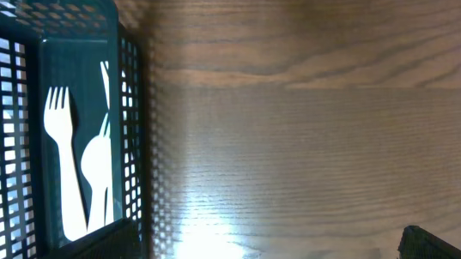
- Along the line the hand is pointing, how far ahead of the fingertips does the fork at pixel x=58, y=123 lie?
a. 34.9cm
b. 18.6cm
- b. 18.6cm
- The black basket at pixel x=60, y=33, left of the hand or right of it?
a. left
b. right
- a. left
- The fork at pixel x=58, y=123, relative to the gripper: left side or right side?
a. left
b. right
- a. left
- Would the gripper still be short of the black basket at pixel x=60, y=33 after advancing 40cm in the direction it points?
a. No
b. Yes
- a. No
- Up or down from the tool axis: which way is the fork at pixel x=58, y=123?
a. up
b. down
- b. down
